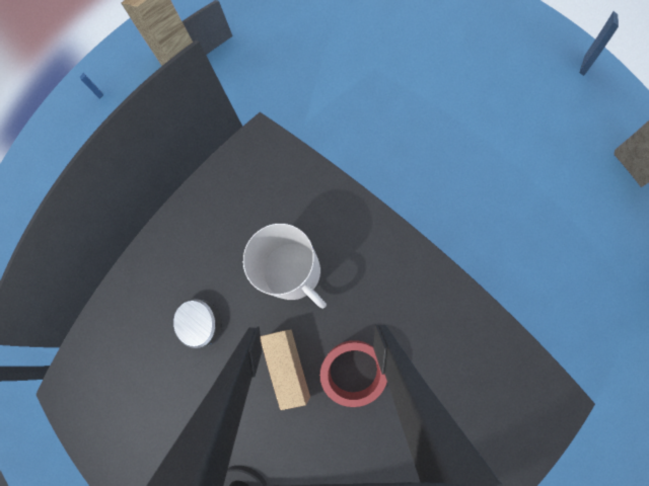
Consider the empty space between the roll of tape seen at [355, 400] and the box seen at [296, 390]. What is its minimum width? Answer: 3.0 centimeters.
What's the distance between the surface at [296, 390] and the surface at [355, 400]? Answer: 8.7 centimeters.
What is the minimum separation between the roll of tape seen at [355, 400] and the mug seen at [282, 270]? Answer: 6.1 centimeters.
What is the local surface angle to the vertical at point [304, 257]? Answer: 90 degrees.
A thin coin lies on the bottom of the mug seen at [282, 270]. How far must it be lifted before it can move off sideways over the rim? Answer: 9.8 centimeters.
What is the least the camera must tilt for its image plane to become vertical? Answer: 74 degrees.
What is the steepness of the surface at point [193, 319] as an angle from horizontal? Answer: 0 degrees.
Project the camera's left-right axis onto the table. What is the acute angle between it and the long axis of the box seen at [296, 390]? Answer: 75 degrees.
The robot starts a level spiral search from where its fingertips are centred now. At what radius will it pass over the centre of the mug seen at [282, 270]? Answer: 12.0 centimeters.
